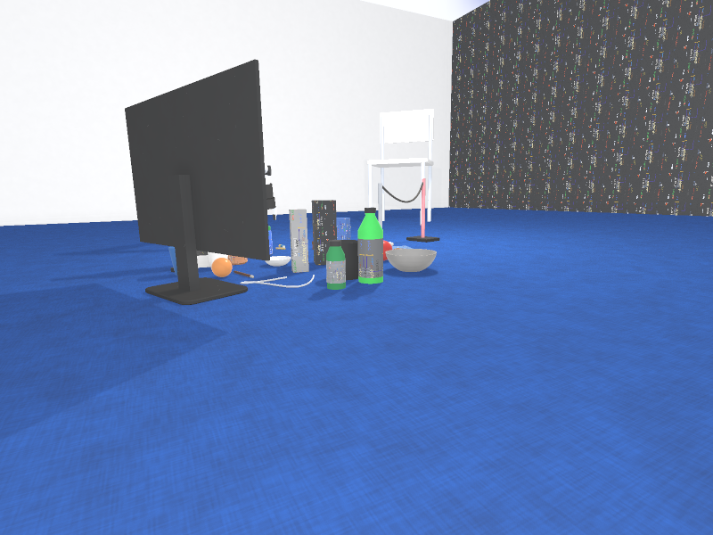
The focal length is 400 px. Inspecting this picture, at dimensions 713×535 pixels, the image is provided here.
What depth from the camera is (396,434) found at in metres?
0.39

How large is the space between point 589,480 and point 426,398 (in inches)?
6.86

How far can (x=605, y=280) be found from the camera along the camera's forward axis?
1.03m

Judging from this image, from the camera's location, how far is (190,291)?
94.9cm

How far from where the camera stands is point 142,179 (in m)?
1.09

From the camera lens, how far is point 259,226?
780 mm

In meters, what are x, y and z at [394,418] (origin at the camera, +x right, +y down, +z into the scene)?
(0.040, 0.158, 0.419)

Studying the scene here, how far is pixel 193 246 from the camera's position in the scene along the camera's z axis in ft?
3.10

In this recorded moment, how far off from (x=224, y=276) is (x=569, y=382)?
0.93m

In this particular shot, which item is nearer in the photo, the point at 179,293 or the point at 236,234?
the point at 236,234

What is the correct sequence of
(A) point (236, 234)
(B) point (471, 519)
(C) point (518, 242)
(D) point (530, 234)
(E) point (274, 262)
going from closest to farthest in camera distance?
(B) point (471, 519) < (A) point (236, 234) < (E) point (274, 262) < (C) point (518, 242) < (D) point (530, 234)

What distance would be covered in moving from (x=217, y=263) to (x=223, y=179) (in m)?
0.36

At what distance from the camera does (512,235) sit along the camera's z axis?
6.808 feet

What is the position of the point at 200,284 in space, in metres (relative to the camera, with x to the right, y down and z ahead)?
(-0.395, 0.044, 1.020)

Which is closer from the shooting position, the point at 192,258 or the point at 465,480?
the point at 465,480

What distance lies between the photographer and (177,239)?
0.95 m

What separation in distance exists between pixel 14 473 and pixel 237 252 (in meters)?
0.54

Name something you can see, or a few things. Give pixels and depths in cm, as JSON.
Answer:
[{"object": "bowl", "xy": [411, 261], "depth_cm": 114.2}, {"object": "box", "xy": [323, 228], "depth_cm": 130.4}, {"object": "bottle", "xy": [335, 266], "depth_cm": 97.4}]
